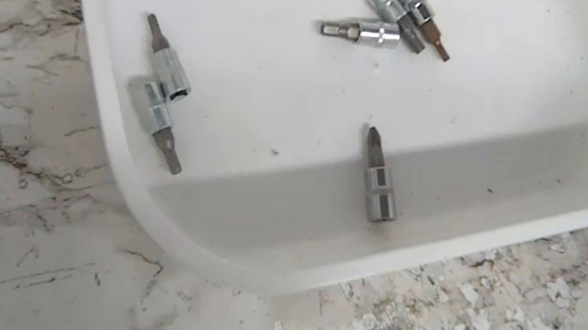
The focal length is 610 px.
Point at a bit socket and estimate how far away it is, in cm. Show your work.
Location: (363, 32)
Edge pixels: (323, 34), (400, 34)
Apparent span = 400 - 323 = 77 px
Actual span ≈ 3.4 cm
Distance from the camera = focal length · actual span / apparent span = 610 · 3.4 / 77 = 26.9 cm
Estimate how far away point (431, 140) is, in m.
0.267
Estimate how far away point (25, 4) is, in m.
0.237
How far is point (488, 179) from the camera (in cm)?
27.0
